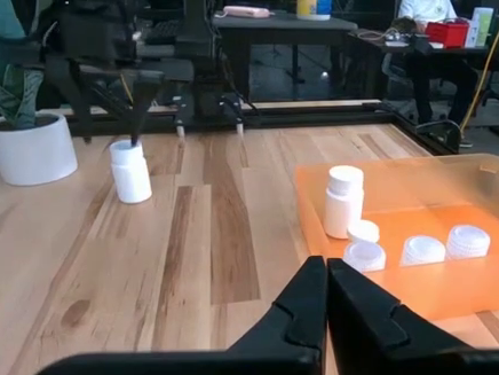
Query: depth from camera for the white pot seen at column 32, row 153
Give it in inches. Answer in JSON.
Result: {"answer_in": 18.8}
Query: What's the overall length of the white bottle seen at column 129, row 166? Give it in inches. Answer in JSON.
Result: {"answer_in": 3.1}
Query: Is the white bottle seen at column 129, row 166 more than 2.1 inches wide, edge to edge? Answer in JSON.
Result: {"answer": false}
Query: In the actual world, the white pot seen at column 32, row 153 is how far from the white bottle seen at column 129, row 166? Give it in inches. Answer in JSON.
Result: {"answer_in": 5.9}
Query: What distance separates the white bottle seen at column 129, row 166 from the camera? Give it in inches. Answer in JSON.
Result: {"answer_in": 17.5}
